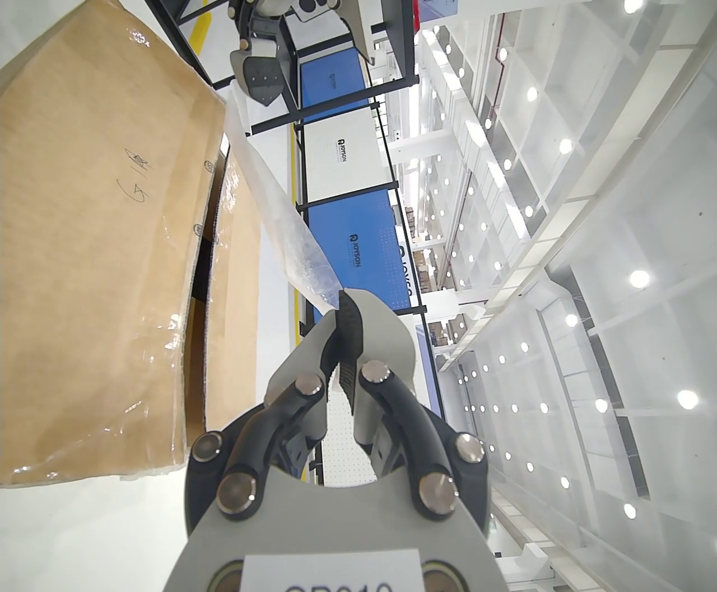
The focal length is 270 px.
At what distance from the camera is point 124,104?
172mm

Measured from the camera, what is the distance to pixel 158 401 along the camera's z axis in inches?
6.13

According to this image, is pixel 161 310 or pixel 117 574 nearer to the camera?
pixel 161 310

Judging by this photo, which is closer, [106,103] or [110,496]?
[106,103]

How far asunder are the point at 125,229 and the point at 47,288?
0.054 metres

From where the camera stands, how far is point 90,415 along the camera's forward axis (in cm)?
12.8

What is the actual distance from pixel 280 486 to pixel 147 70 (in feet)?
0.954

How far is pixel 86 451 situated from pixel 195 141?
0.226m

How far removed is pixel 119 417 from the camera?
5.48 inches

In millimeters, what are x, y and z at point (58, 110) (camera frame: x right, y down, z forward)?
(-157, -107, 134)

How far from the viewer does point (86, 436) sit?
12.5 centimetres

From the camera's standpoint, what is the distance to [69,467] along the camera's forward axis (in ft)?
0.383

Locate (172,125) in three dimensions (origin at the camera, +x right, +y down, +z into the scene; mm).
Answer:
(-134, -138, 204)

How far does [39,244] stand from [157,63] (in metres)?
0.185

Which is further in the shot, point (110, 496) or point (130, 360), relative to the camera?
point (110, 496)

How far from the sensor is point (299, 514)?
6.3 cm

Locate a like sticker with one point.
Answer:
[335, 569]

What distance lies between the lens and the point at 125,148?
0.548 ft
